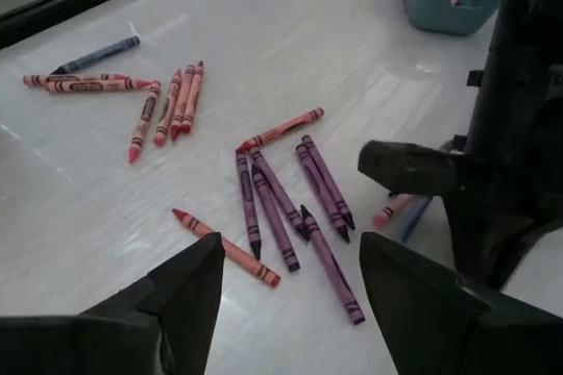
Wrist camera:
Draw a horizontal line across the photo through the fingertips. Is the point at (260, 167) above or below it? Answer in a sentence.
In the photo, the point at (260, 167) is above the fingertips.

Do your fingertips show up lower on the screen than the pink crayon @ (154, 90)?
Yep.

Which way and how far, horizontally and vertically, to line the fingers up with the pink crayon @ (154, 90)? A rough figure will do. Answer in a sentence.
Move the gripper 0.10 meters left and 0.04 meters up.

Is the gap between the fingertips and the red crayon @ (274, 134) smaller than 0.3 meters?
yep

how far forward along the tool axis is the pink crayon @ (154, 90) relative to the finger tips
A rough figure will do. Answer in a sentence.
I'd say 0.21 meters.

